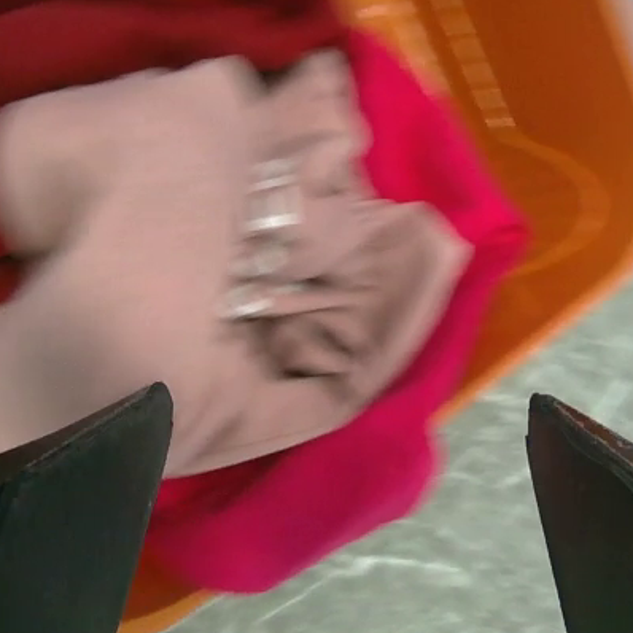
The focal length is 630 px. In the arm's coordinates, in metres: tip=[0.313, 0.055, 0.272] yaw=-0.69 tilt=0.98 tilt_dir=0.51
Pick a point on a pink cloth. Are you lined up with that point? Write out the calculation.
Pink cloth: pixel (237, 528)
Where the gripper would land, going straight down: (257, 382)
Gap right in the image ≈ -0.002 m
Gap up in the image ≈ -0.054 m
Image right, in the arm's axes = (cos(yaw), sin(yaw)) = (cos(-0.69), sin(-0.69)) = (0.771, -0.637)
Image up, in the arm's axes = (-sin(yaw), cos(yaw)) = (0.637, 0.771)
Move = gap right × image right + gap up × image up = -0.002 × (0.771, -0.637) + (-0.054) × (0.637, 0.771) = (-0.036, -0.040) m
New position = tip + move = (0.313, 0.055) + (-0.036, -0.040) = (0.277, 0.015) m
Length of the move = √((-0.036)² + (-0.040)²) = 0.054 m
Lined up (within 0.02 m)? 0.054 ≥ 0.02, so no
